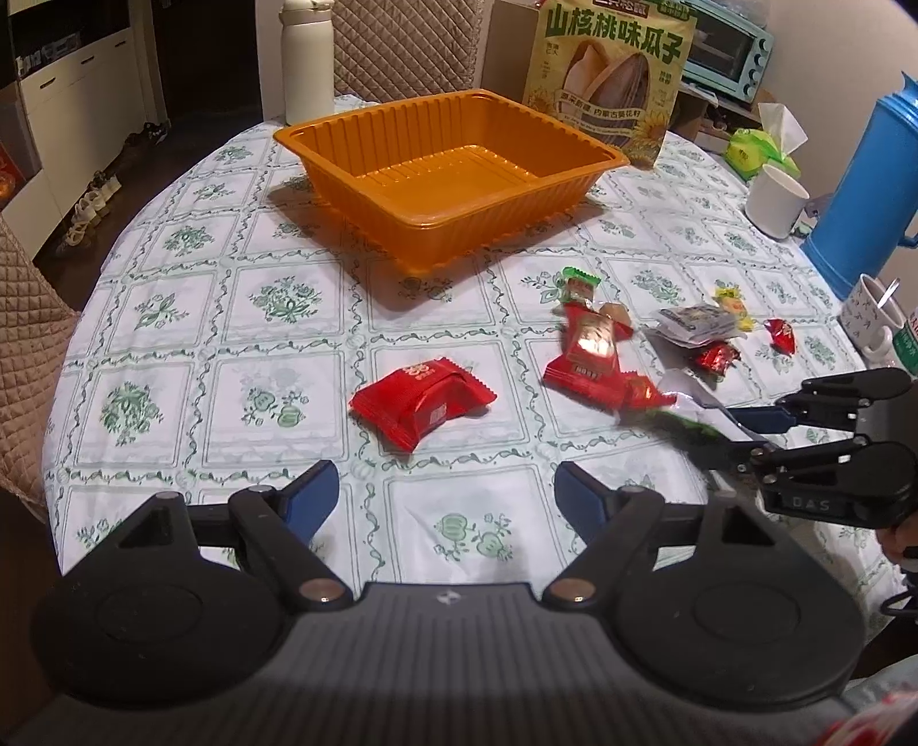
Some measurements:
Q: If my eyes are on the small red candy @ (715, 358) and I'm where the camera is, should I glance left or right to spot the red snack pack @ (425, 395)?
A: Left.
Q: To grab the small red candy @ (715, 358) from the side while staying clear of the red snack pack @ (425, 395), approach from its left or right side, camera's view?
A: Right.
